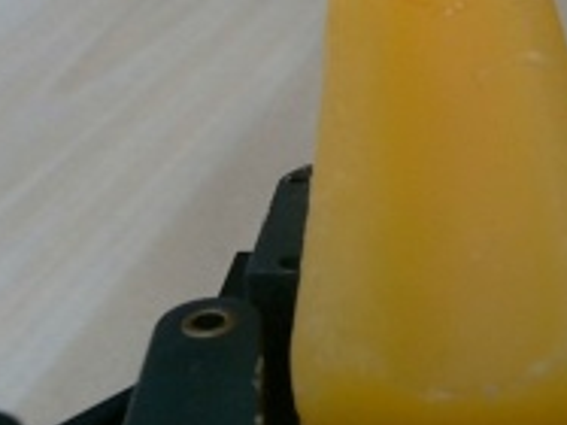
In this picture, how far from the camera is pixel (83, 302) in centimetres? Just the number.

18.2

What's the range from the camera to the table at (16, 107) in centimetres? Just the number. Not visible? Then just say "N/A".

22.8

